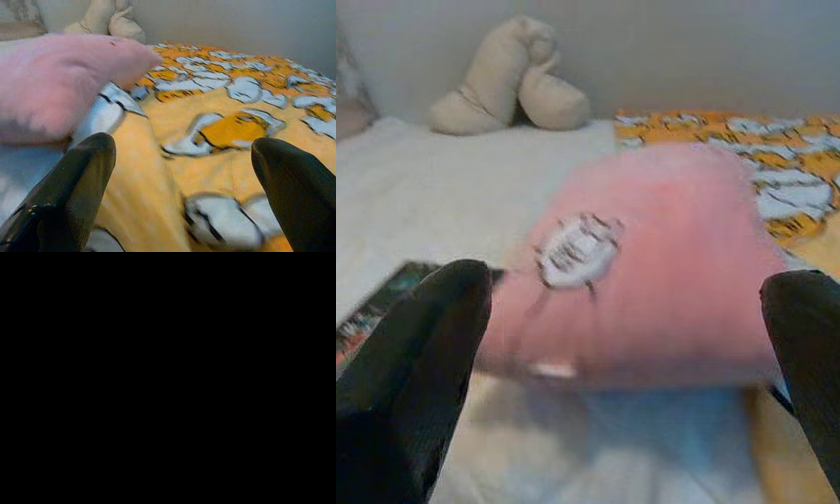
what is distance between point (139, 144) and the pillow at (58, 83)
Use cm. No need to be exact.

12 centimetres.

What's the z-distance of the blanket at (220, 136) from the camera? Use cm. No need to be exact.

38 centimetres.

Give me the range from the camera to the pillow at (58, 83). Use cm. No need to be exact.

26 centimetres.

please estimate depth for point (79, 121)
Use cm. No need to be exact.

27 centimetres.

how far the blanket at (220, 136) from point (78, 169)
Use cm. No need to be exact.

33 centimetres.

